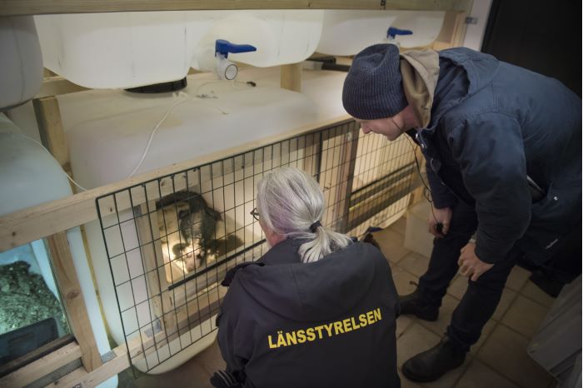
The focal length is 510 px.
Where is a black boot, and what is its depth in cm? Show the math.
Position in the image: (434, 361)
Edges: (405, 375), (462, 349)
Span in the image = √((462 - 405)² + (375 - 349)²) = 63 px
Physical span ≈ 30.2 cm
Depth = focal length × physical span / span in the image = 510 × 30.2 / 63 = 244.5 cm
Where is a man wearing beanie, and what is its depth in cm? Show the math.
Position in the image: (477, 176)
Edges: (452, 49), (462, 361)
Span in the image = √((462 - 452)² + (361 - 49)²) = 312 px
Physical span ≈ 109.4 cm
Depth = focal length × physical span / span in the image = 510 × 109.4 / 312 = 178.8 cm
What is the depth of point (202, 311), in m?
2.229
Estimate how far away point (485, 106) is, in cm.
163.9
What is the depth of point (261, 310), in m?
1.490
